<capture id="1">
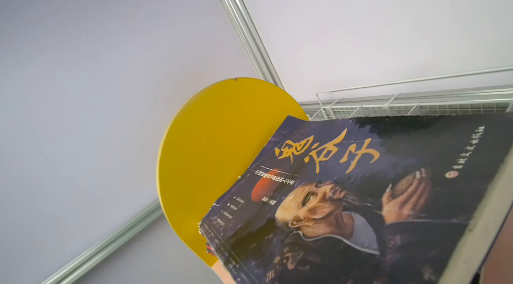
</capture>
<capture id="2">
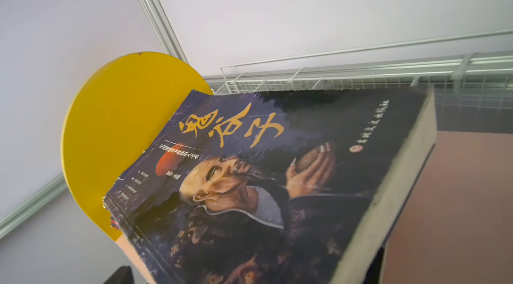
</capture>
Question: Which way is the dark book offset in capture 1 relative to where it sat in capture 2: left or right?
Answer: right

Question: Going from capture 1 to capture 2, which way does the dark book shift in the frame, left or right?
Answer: left

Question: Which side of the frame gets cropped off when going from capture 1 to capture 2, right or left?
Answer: left

